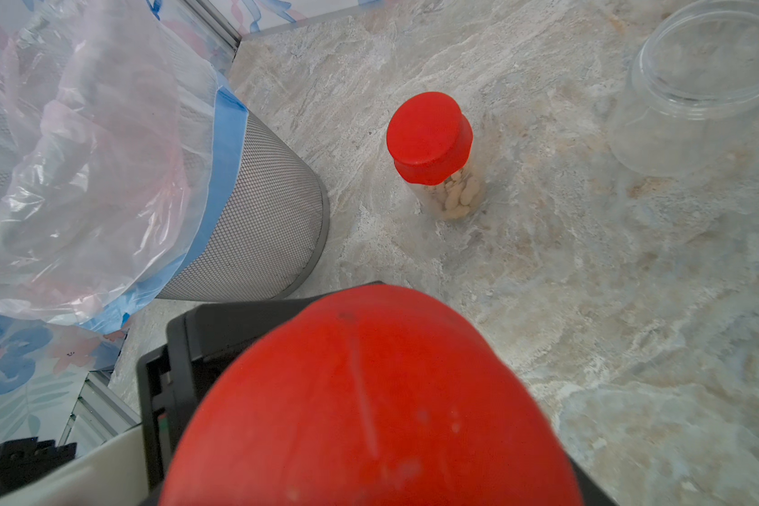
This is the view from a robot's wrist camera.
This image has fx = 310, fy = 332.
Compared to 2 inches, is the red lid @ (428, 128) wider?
Yes.
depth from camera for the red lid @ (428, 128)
9.9 inches.
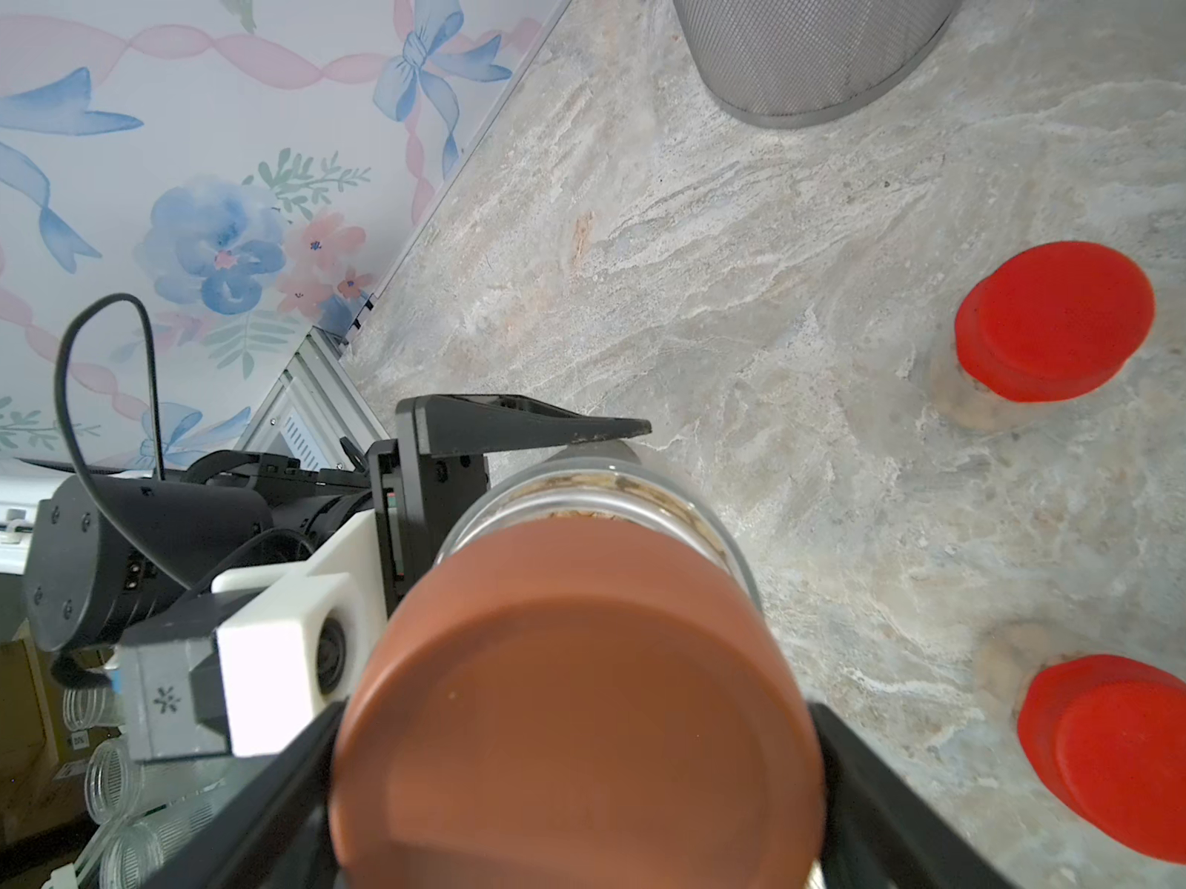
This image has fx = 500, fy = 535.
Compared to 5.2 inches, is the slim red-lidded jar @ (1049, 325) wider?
No.
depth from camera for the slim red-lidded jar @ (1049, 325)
9.5 inches.
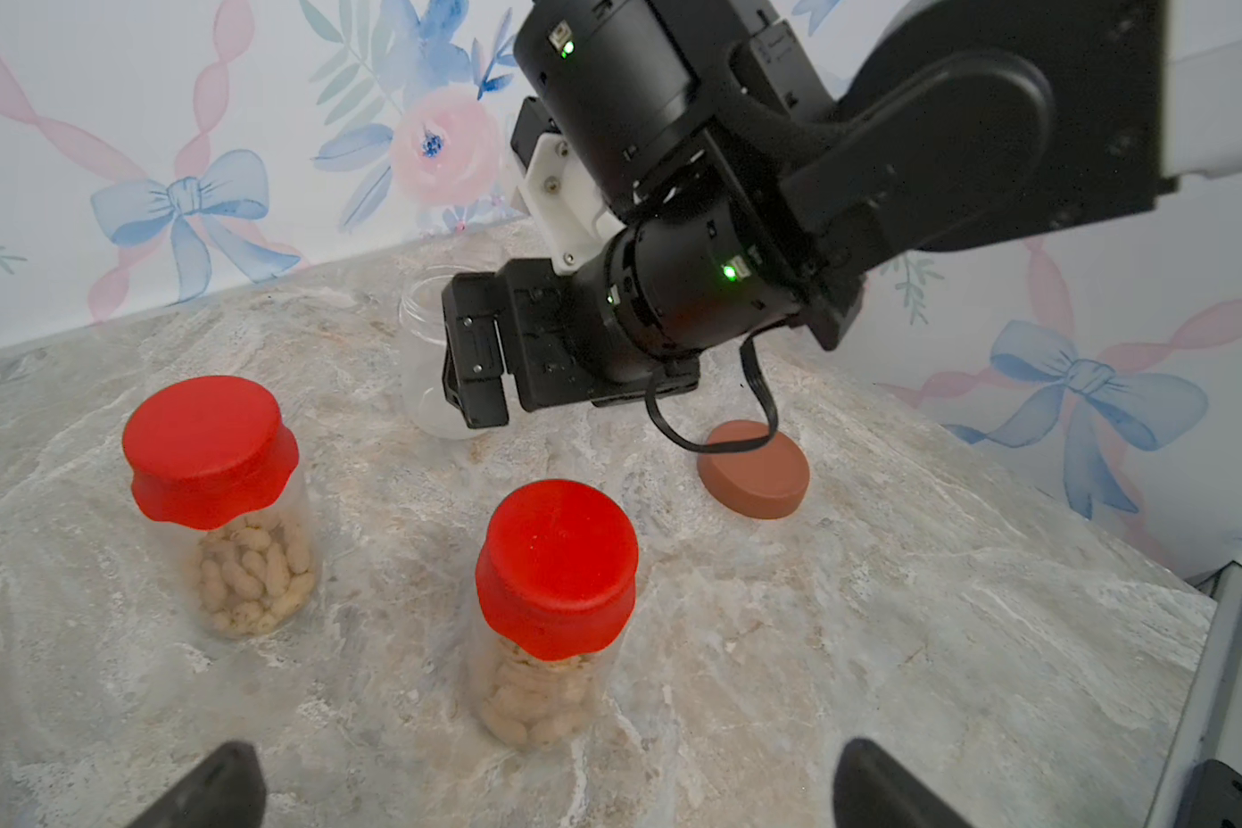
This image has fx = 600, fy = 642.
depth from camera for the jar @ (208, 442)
10.4 inches.
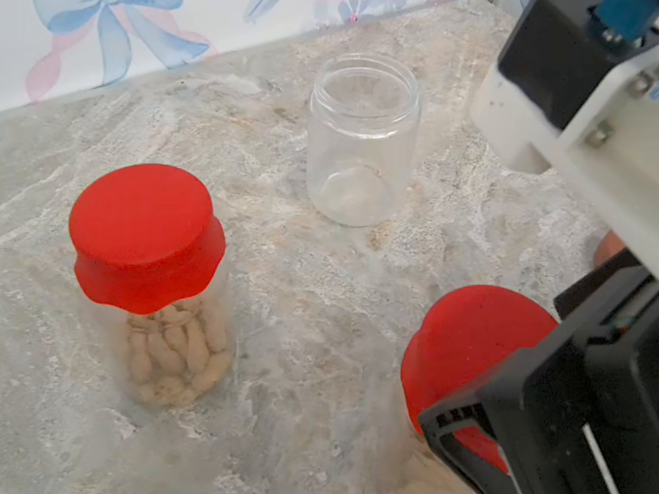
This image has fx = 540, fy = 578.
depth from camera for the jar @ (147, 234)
9.6 inches.
